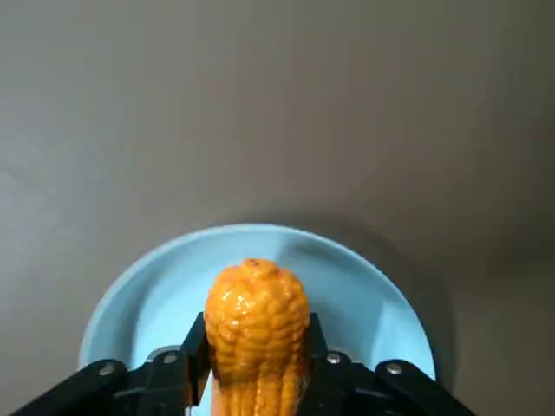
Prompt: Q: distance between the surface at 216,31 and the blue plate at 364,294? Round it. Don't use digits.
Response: six inches

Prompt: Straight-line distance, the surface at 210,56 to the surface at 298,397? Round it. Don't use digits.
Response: six inches

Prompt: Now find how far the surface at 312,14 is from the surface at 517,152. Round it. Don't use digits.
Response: five inches

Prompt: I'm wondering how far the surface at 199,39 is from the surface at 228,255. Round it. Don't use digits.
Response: four inches

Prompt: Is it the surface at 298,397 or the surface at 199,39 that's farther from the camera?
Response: the surface at 199,39

